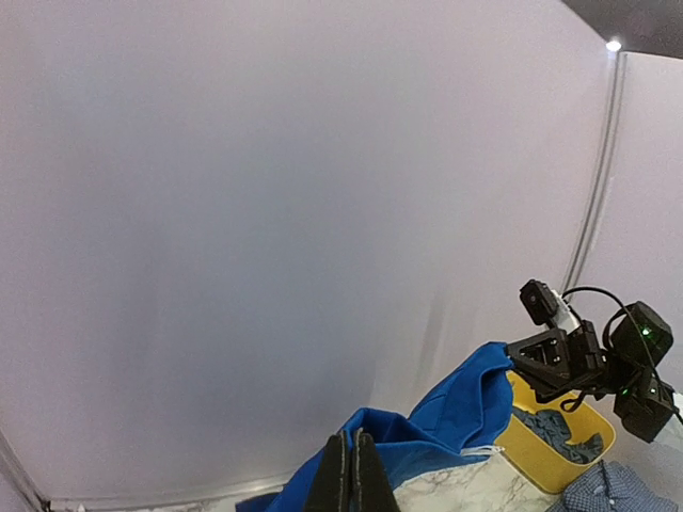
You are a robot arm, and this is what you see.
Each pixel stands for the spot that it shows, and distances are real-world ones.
distance from point [534, 353] to point [510, 497] is roughly 45.4 cm
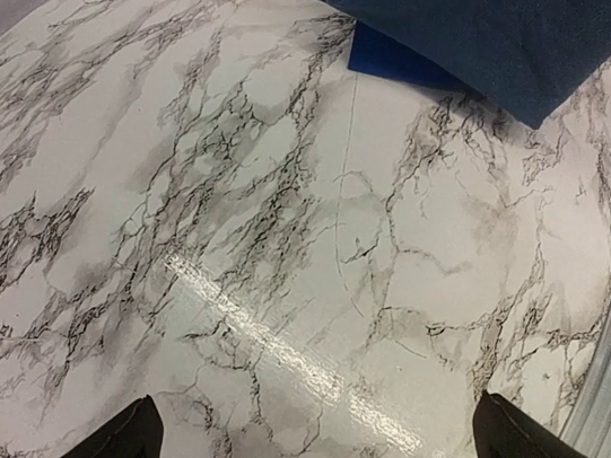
distance from point [483, 423] to point [127, 232] is roughly 24.0 cm
